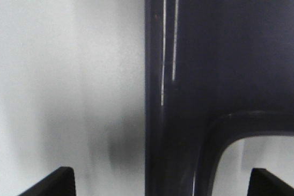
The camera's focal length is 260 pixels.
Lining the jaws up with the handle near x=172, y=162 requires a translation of 0.5 centimetres to the right and 0.4 centimetres up.
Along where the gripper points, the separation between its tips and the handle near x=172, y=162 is 1.5 centimetres.
